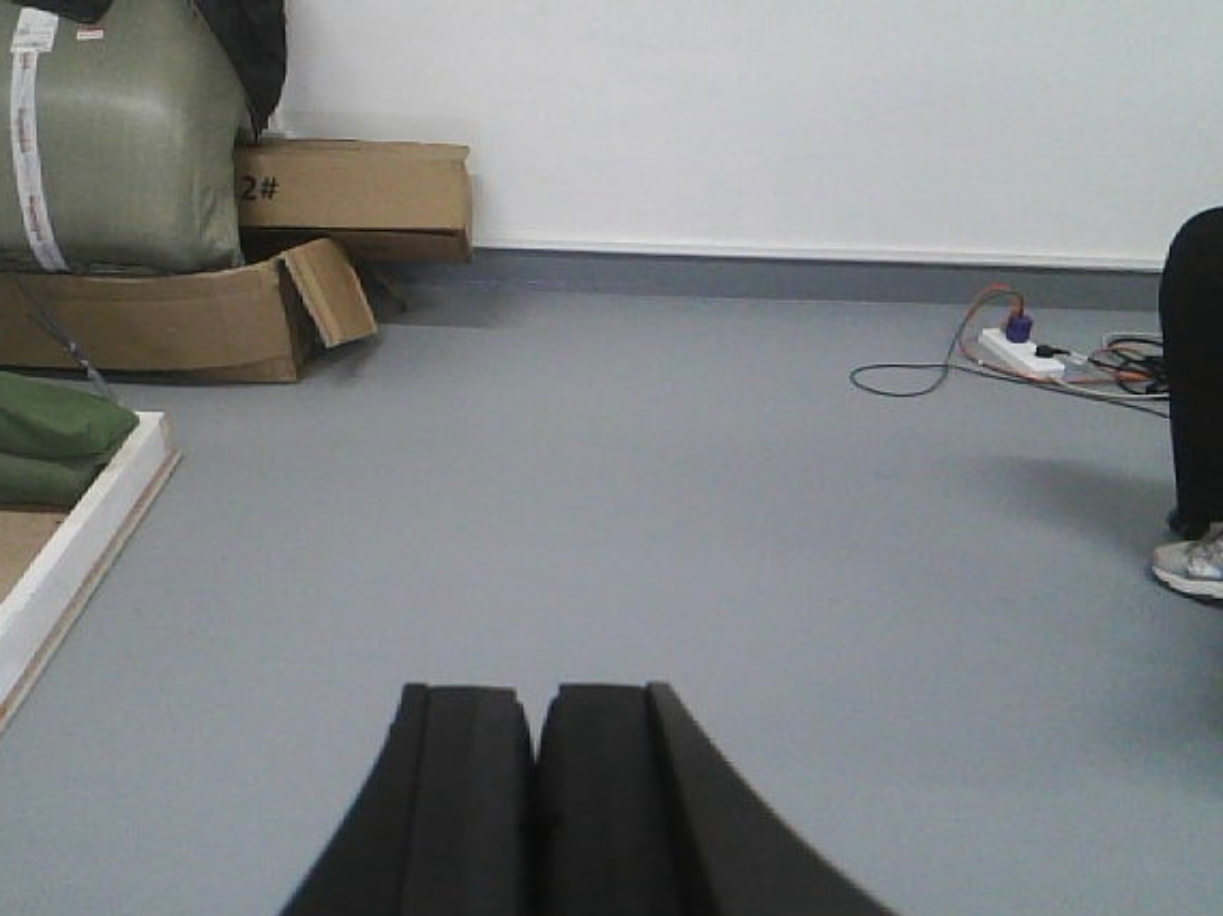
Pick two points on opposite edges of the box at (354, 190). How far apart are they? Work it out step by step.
Physical size ≈ 24.9 cm
Edge pixels: (352, 255), (356, 142)
Apparent size = √((356 − 352)² + (255 − 142)²) = 113 px
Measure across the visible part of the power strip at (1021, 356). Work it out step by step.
Physical size ≈ 19.3 cm
Edge pixels: (977, 341), (1065, 371)
Apparent size = √((1065 − 977)² + (371 − 341)²) = 93 px
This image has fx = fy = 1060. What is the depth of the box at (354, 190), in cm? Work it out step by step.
Distance = focal length × physical size ÷ apparent size = 1060 × 24.9 ÷ 113 = 233.6 cm
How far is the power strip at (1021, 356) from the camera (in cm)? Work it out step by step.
Distance = focal length × physical size ÷ apparent size = 1060 × 19.3 ÷ 93 = 220.0 cm
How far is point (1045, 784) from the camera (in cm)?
130.5
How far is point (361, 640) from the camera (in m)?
1.514
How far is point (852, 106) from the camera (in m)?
2.378
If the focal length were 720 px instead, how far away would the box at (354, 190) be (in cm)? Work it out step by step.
Distance = focal length × physical size ÷ apparent size = 720 × 24.9 ÷ 113 = 158.7 cm
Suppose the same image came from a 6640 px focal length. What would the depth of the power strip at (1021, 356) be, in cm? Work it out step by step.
Distance = focal length × physical size ÷ apparent size = 6640 × 19.3 ÷ 93 = 1378.0 cm
